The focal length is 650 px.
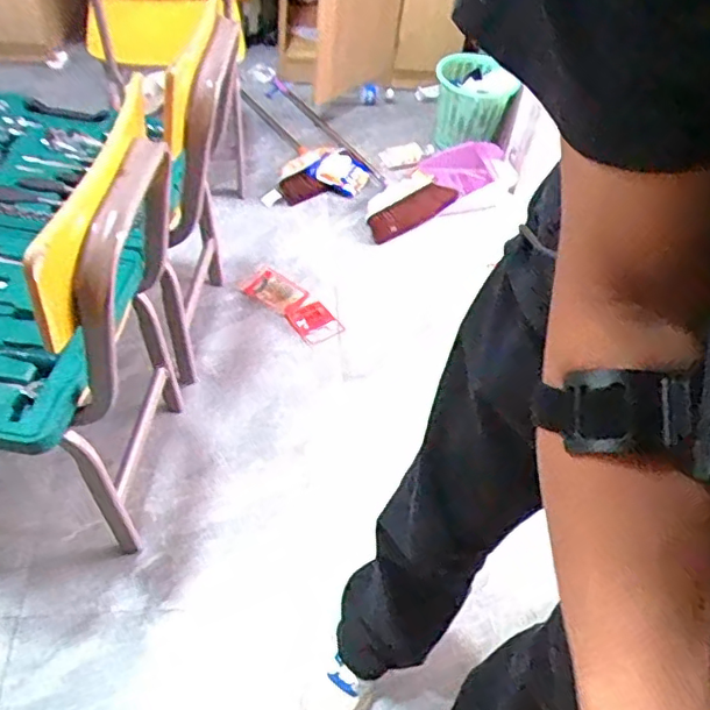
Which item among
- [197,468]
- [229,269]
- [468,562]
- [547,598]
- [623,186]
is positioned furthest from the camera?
[229,269]

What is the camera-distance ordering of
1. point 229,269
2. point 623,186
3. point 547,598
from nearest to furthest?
point 623,186, point 547,598, point 229,269

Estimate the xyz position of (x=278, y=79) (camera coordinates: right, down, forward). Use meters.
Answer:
(-0.234, -0.845, 1.980)

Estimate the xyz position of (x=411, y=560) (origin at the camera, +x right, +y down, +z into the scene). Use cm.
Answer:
(6.8, 24.7, 77.6)

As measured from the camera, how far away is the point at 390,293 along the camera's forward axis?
157.0 cm

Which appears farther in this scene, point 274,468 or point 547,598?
point 274,468

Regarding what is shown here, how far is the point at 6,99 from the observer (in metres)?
1.22

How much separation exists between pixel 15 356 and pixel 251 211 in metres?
0.92

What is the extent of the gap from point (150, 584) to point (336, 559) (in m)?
0.34

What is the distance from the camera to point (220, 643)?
1123mm

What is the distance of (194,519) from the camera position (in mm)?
1203

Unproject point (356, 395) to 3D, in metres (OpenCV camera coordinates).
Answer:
(0.004, 0.087, 1.400)

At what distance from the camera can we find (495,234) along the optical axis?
173.5 cm

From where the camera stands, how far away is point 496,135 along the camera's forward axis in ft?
6.23

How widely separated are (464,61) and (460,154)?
254 millimetres

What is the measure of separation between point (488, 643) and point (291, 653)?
13.44 inches

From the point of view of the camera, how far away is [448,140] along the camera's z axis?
6.174 ft

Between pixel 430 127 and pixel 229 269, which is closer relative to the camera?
pixel 229 269

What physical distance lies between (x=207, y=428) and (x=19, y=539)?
15.14 inches

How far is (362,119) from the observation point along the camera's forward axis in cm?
198.5

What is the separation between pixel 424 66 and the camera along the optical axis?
2107 mm

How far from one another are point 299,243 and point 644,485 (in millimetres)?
1428

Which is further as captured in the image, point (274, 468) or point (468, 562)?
point (274, 468)
